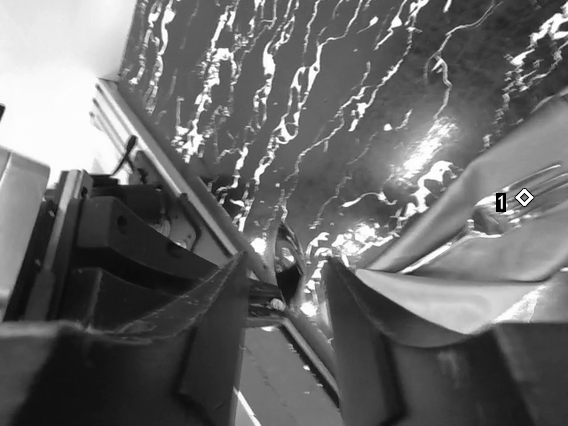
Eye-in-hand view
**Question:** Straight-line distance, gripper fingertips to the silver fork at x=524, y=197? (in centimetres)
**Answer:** Around 16.6 cm, I'd say.

